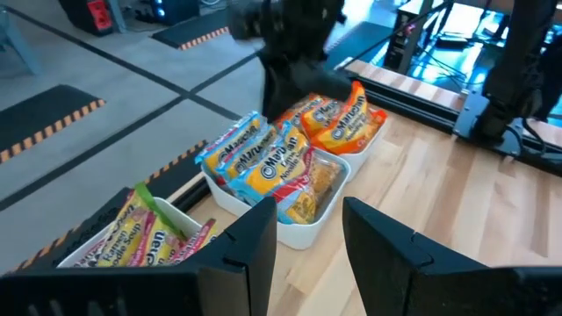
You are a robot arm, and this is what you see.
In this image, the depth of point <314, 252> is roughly 42cm.
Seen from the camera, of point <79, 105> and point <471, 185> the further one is point <79, 105>.
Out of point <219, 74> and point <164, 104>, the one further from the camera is point <219, 74>.
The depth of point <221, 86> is 232cm.
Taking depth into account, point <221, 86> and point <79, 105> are 103cm apart.
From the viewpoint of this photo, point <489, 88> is 53cm away.
